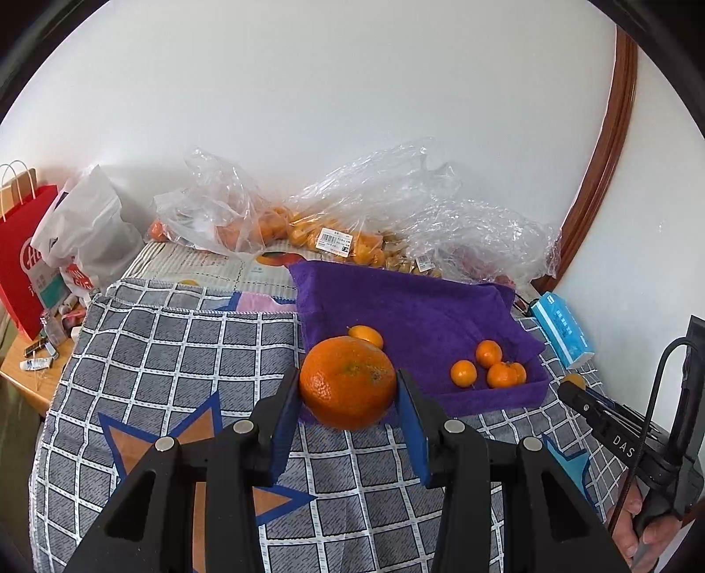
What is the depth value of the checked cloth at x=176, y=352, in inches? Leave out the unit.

9.3

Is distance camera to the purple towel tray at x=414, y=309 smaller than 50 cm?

Yep

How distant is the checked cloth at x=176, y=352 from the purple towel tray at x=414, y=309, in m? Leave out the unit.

0.313

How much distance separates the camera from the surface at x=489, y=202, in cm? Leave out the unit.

50.8

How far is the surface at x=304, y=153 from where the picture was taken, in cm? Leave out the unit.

41.5

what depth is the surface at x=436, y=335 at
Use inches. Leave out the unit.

13.9

